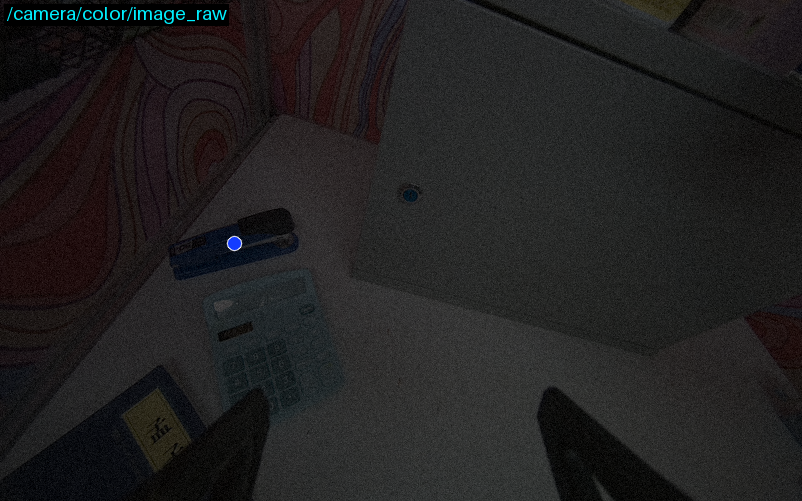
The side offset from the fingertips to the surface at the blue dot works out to 212 millimetres to the left.
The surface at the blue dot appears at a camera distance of 358 millimetres.
